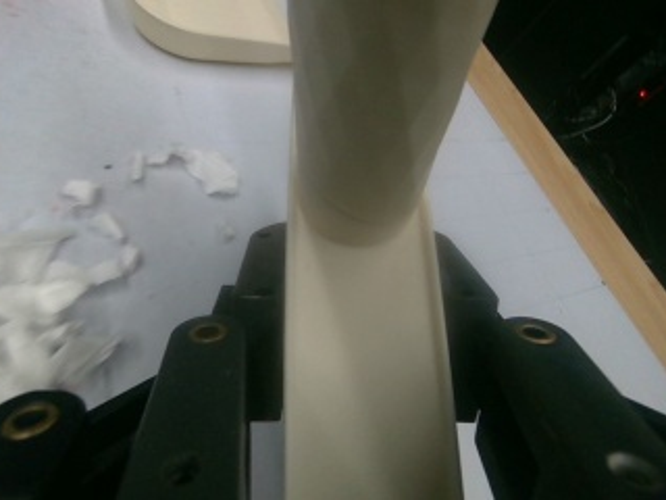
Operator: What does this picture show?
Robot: A black gripper holds a cream-coloured object with a rounded upright part above a pale table with torn white scraps on it.
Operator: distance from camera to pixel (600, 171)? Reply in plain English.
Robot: Around 165.6 cm.
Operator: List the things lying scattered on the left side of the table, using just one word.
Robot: Scraps
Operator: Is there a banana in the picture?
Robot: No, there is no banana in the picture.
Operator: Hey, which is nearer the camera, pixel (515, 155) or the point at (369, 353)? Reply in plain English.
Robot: The point at (369, 353), I think.
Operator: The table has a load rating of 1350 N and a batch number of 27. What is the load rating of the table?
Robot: The load rating of the table is 1350 N.
